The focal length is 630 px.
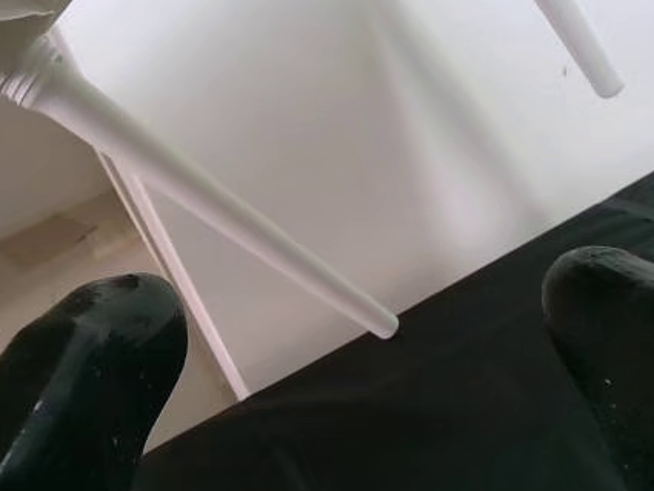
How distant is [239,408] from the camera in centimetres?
59.4

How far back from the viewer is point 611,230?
69.0 cm

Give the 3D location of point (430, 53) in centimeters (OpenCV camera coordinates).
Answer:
(9.6, -17.7, 58.2)

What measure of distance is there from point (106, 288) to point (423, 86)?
54.2cm

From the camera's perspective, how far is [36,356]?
69 millimetres

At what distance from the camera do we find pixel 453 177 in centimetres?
62.5

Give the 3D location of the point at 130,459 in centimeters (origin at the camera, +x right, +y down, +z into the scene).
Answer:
(-2.5, 2.7, 7.8)

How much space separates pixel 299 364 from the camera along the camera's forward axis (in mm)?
629

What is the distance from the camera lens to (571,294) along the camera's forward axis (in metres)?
0.093

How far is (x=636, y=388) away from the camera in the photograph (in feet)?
0.248

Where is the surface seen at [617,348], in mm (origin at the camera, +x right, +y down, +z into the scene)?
(38, 14, 80)

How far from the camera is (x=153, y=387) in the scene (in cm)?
8.3

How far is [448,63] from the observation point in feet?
1.933

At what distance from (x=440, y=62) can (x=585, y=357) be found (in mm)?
536
